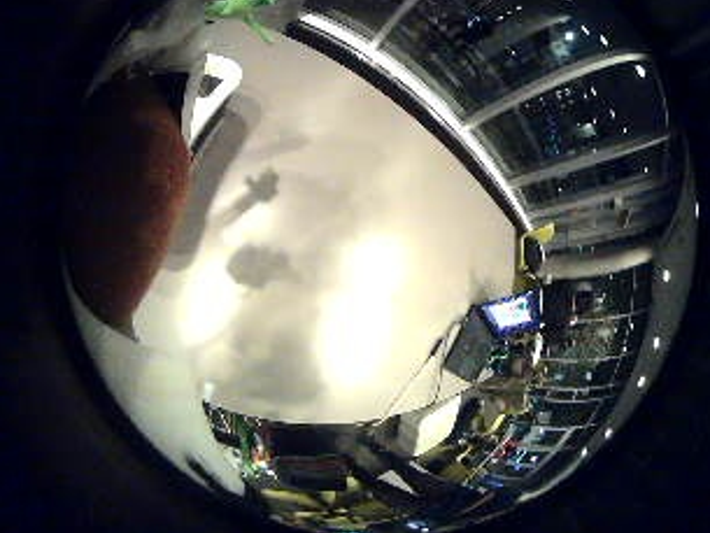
[INFO] the surface at (531, 196) vs the surface at (268, 226) closest: the surface at (268, 226)
[INFO] camera depth of the surface at (287, 115): 11 in
[INFO] distance from camera to the surface at (320, 124): 12 in
[INFO] distance camera to the surface at (301, 350): 13 in
[INFO] the surface at (448, 247) z distance from camera: 20 in
[INFO] the surface at (448, 247) ↔ the surface at (531, 285) distance: 77 in
[INFO] the surface at (531, 285) distance from lens: 56 in
